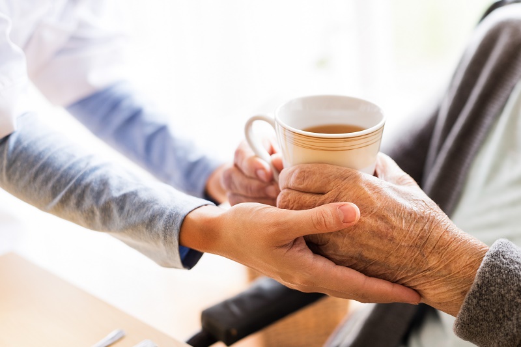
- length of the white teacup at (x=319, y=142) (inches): 4
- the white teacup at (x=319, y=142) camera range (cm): 59
